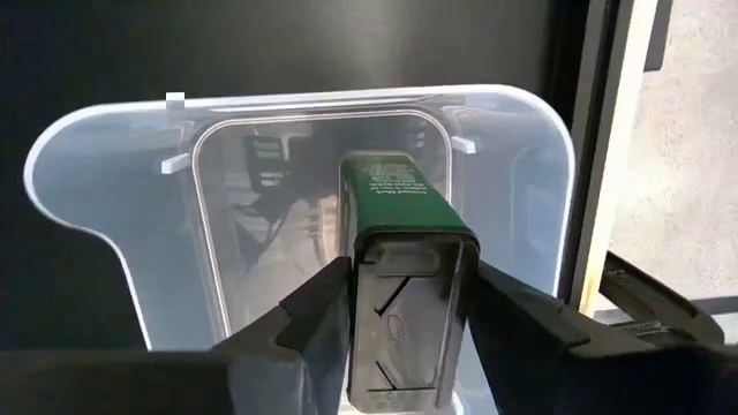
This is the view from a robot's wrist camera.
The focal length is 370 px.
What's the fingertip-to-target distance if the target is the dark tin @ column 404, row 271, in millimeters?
Approximately 19 millimeters.
